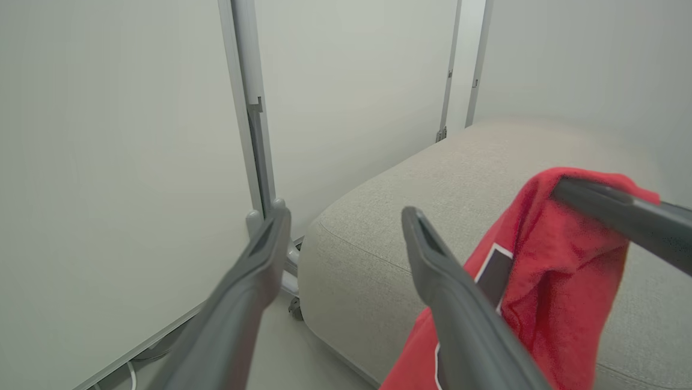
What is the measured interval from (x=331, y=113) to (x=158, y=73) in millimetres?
453

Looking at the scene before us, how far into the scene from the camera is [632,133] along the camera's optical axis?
1011mm

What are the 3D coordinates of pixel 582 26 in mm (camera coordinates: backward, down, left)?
(-1016, -622, -869)

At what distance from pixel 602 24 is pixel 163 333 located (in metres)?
1.623

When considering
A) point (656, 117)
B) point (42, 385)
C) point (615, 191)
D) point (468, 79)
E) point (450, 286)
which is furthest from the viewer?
point (468, 79)

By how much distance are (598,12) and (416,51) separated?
0.646 m

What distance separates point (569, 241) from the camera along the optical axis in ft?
0.409

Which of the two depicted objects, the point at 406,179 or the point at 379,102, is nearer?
the point at 406,179

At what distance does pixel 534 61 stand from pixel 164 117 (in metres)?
1.349

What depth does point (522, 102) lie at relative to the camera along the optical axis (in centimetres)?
126.7

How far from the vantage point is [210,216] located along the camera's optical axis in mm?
646

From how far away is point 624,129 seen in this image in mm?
1026

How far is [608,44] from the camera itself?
97.9 centimetres

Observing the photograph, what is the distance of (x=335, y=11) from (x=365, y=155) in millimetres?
461

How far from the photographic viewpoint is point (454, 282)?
7.0 centimetres

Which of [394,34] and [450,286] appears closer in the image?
[450,286]

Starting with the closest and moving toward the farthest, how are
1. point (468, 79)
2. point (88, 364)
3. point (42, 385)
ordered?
point (42, 385) < point (88, 364) < point (468, 79)

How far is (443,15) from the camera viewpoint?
1.201 meters

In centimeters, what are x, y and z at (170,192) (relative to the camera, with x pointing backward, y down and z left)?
(-56.5, -0.4, 33.3)

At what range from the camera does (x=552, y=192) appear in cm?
13.0

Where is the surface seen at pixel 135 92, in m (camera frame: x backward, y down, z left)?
(-0.476, -0.165, 0.340)

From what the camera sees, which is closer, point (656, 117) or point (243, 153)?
point (243, 153)

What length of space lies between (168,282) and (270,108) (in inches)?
17.12
